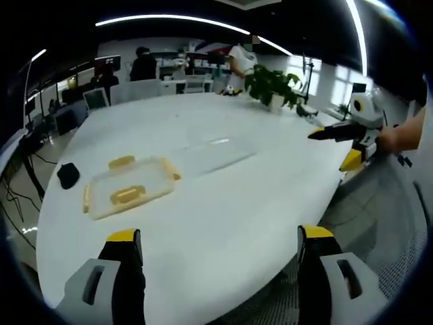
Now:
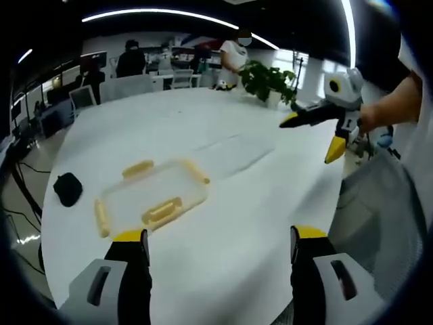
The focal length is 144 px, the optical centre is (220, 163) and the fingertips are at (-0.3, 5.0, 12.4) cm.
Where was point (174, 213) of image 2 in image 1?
[140, 199]
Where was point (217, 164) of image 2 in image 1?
[193, 163]
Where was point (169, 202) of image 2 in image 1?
[133, 188]
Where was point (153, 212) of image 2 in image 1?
[119, 195]
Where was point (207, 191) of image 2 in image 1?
[174, 186]
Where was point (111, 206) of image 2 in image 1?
[96, 190]
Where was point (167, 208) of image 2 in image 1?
[131, 193]
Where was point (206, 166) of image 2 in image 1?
[181, 164]
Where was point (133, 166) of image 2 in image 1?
[117, 159]
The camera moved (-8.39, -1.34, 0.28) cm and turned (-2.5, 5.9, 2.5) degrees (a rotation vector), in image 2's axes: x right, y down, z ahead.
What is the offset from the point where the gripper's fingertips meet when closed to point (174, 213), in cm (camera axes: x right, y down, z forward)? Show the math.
Same point in image 1: (140, 199)
Lens distortion: too large to triangulate
Estimated depth ≈ 18.3 cm
Right of the camera ≈ -6.3 cm
Down from the camera ≈ 7.0 cm
Offset = (right, down, depth) - fingertips = (-6.3, 7.0, 18.3) - (-0.3, 5.0, 12.4) = (-6.0, 2.0, 5.9) cm
Would the fingertips close on that exact spot? no
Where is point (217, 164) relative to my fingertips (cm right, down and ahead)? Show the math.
Same point in image 1: (193, 163)
Lens distortion: small
Corrected for the turn = (193, 163) rotated by (2.5, -5.9, -2.5) degrees = (177, 158)
Shift in x = 177 - 217 = -40 px
Pixels from centre = 177 - 220 = -43 px
Depth = (focal length × move right - pixels from centre × move ahead) / shift = (144 × (-8.39) - (-43) × 0.28) / (-40) = (-1208.16 - (-12.04)) / (-40) = -1196.12 / (-40) = 29.9 cm
Right of the camera ≈ -0.6 cm
Down from the camera ≈ 0.4 cm
Offset = (right, down, depth) - fingertips = (-0.6, 0.4, 29.9) - (-0.3, 5.0, 12.4) = (-0.3, -4.6, 17.5) cm
Would the fingertips close on that exact spot? no
